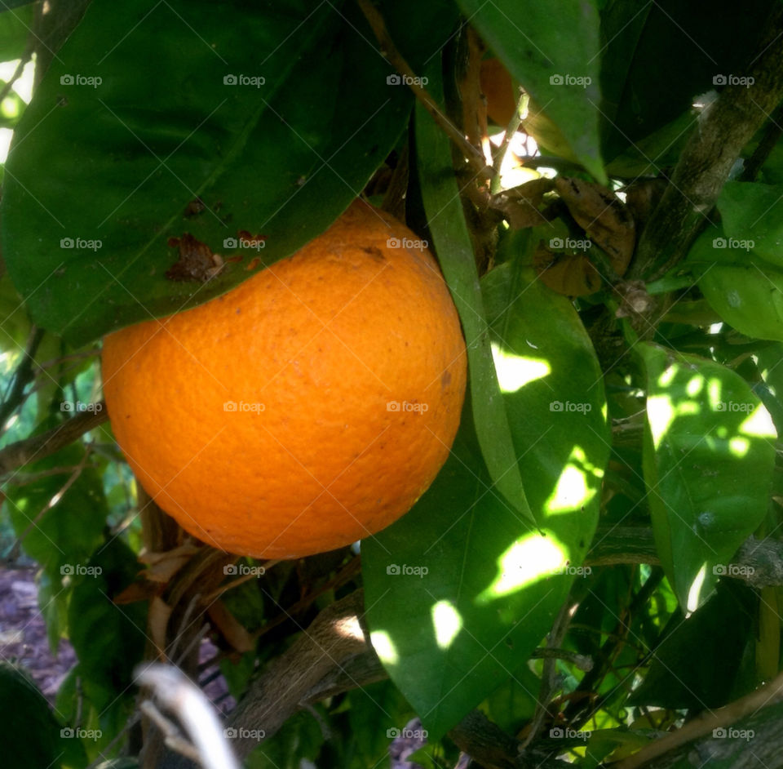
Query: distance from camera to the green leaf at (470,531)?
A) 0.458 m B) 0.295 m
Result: B) 0.295 m
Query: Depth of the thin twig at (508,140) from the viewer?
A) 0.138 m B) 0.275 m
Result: B) 0.275 m
